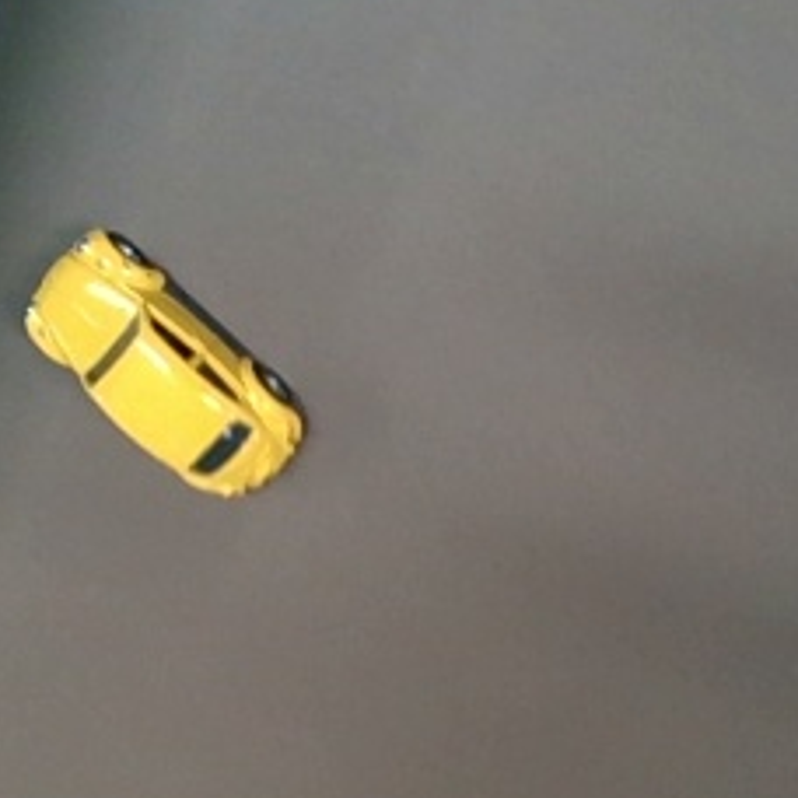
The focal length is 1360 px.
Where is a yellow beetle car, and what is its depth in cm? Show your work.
Position in the image: (110, 320)
Opposite edges: (50, 267), (276, 472)
Size in the image = √((276 - 50)² + (472 - 267)²) = 305 px
True size ≈ 10.6 cm
Distance = focal length × true size / size in the image = 1360 × 10.6 / 305 = 47.3 cm
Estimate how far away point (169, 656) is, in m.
0.539
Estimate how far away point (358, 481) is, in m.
0.504
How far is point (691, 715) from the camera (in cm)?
52.0
